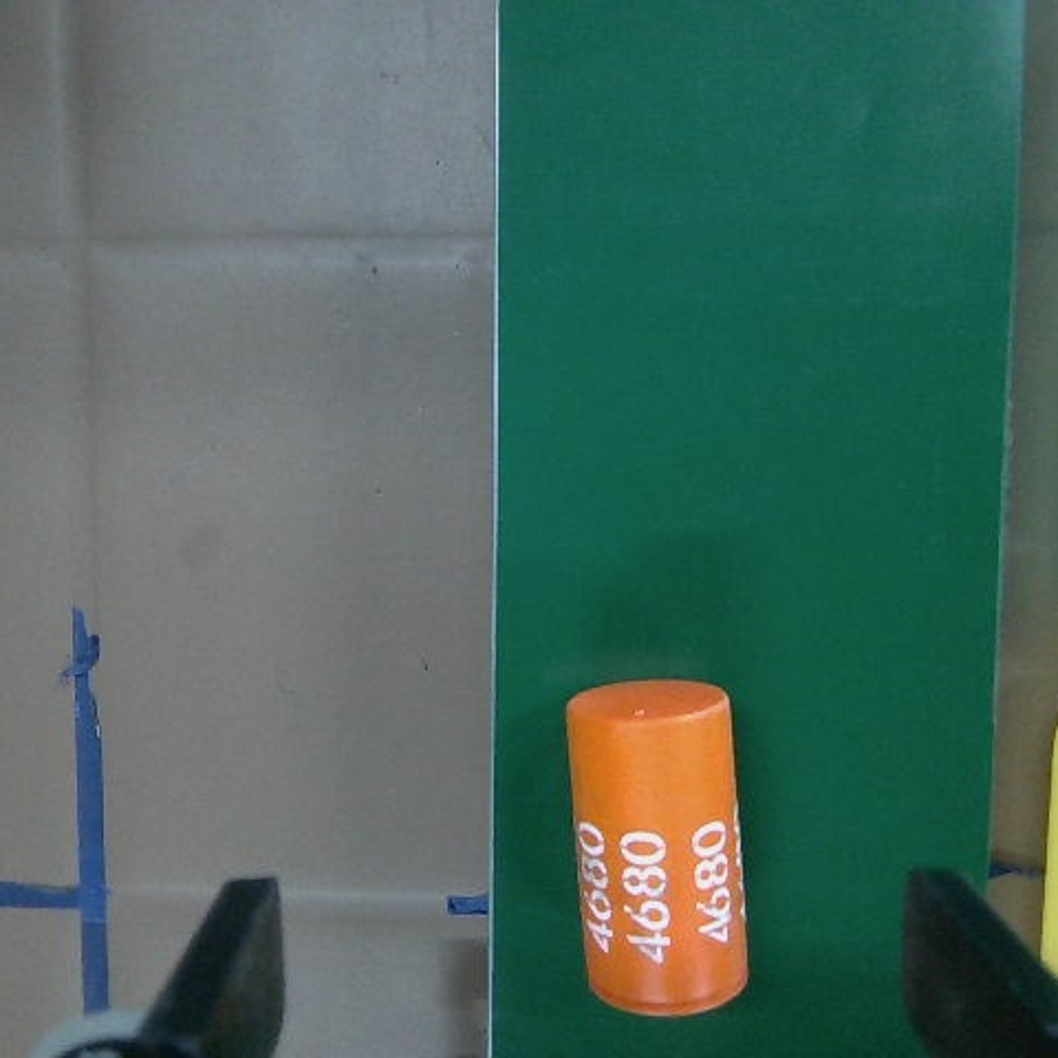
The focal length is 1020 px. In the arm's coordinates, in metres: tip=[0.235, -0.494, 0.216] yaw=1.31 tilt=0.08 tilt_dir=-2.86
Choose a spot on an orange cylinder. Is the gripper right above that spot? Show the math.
Orange cylinder: at (651, 739)
Spot straight below the gripper: (575, 735)
Error right in the image ≈ 0.019 m
Error up in the image ≈ 0.001 m
Image right, in the arm's axes = (cos(yaw), sin(yaw)) = (cos(1.31), sin(1.31)) = (0.258, 0.966)
Image up, in the arm's axes = (-sin(yaw), cos(yaw)) = (-0.966, 0.258)
Move = error right × image right + error up × image up = 0.019 × (0.258, 0.966) + 0.001 × (-0.966, 0.258) = (0.004, 0.019) m
Goal = tip + move = (0.235, -0.494) + (0.004, 0.019) = (0.239, -0.475) m
Distance to move = √(0.004² + 0.019²) = 0.019 m
Lined up (within 0.02 m)? 0.019 < 0.02, so yes
